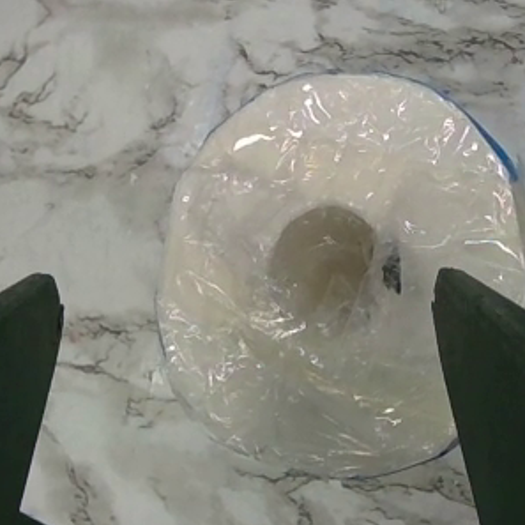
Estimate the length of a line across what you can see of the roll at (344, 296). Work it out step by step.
Real size ≈ 10.7 cm
Edges: (319, 474), (376, 77)
Size in pixels = √((376 - 319)² + (474 - 77)²) = 401 px
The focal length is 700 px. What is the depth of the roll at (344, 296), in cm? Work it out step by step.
Depth = focal length · real size / size in pixels = 700 · 10.7 / 401 = 18.7 cm
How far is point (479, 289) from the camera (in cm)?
12.6
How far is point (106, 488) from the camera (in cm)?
32.5
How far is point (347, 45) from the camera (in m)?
0.306
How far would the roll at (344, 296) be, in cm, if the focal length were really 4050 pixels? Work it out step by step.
Depth = focal length · real size / size in pixels = 4050 · 10.7 / 401 = 108.1 cm
